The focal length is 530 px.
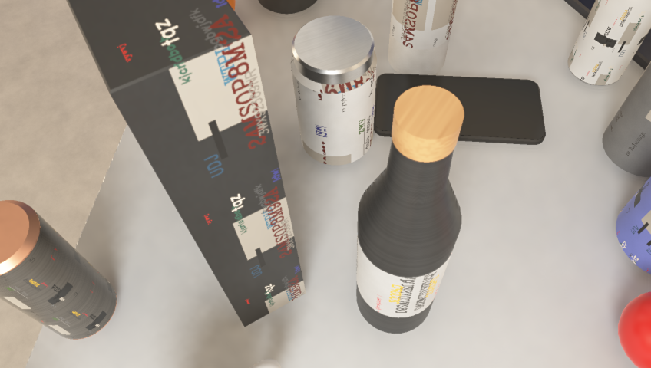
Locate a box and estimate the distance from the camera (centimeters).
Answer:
(203,135), 22.6 centimeters

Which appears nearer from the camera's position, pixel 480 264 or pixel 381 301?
pixel 381 301

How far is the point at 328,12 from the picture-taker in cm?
60.6

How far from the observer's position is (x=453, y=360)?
0.399 meters

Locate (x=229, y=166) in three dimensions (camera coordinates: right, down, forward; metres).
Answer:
(-0.045, -0.008, 0.253)

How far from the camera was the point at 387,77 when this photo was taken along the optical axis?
0.539m

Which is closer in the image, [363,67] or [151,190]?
[363,67]

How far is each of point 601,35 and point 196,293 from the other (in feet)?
1.389

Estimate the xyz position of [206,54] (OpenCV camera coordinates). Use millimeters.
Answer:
(-43, -47, 195)

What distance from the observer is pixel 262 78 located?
55.7 centimetres

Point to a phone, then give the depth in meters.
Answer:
(482,104), 0.516 meters

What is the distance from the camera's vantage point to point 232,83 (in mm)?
213

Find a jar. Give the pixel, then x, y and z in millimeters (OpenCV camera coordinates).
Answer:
[335, 88], at (7, -72, 404)

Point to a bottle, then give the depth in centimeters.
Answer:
(410, 213), 27.2 centimeters

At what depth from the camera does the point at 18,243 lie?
31.5 centimetres

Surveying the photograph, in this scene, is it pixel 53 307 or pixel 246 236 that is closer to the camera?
pixel 246 236

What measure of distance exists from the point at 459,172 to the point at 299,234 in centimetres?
15.7

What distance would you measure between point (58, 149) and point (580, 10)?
1181 millimetres

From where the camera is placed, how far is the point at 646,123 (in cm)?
42.7

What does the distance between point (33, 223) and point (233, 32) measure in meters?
0.207

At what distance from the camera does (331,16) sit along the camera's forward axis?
1.382 feet
